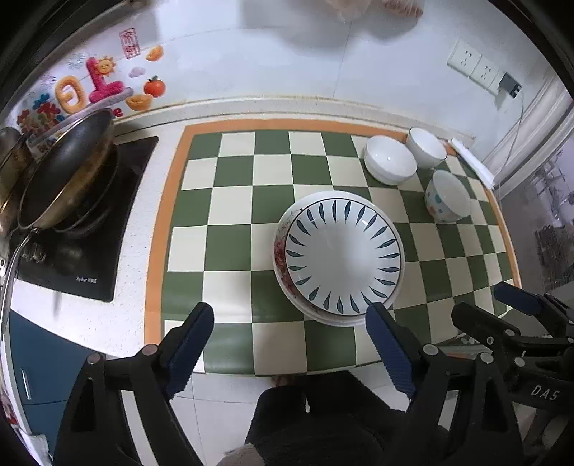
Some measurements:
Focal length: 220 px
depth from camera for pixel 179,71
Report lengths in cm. Approximately 34.0 centimetres.
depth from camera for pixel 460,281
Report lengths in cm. Approximately 33.4 centimetres.
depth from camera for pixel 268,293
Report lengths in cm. Approximately 30.0 centimetres.
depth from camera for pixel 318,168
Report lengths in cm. Approximately 39.1 centimetres.
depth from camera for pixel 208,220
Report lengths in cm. Approximately 33.3 centimetres.
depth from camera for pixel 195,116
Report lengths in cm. Approximately 43.2 centimetres.
